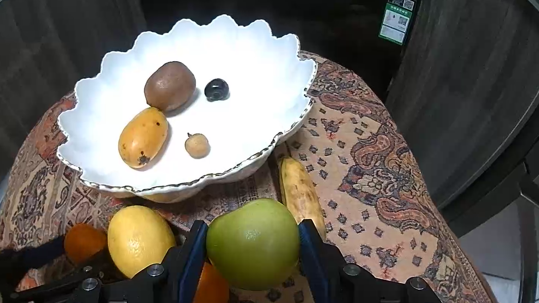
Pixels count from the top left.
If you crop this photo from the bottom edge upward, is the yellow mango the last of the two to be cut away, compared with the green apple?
yes
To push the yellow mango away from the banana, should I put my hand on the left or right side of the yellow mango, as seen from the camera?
right
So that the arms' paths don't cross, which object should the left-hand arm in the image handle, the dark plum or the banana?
the dark plum
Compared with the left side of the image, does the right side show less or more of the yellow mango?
less
